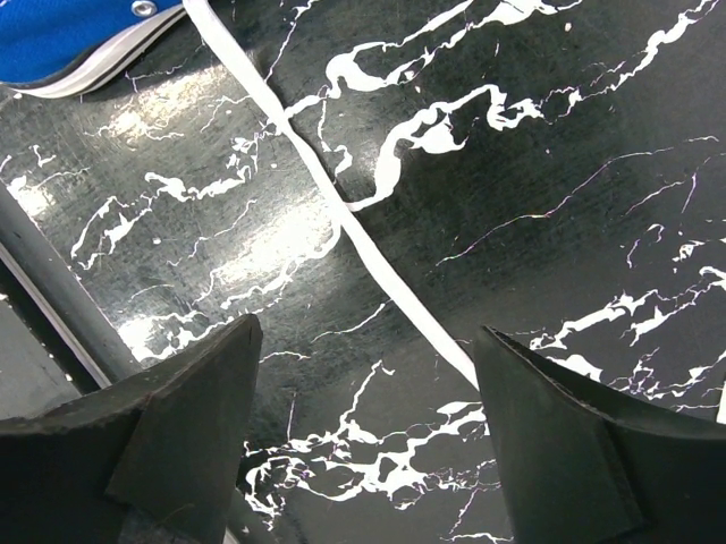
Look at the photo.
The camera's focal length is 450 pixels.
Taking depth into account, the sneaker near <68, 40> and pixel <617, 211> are 23.6 centimetres apart.
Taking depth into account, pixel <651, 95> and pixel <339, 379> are 19.7 centimetres apart.
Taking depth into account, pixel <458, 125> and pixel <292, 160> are 7.8 centimetres apart.
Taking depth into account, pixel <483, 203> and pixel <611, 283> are 7.3 centimetres apart.
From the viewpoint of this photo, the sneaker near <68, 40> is 16.4 centimetres away.
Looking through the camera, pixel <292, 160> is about 20.9 centimetres away.
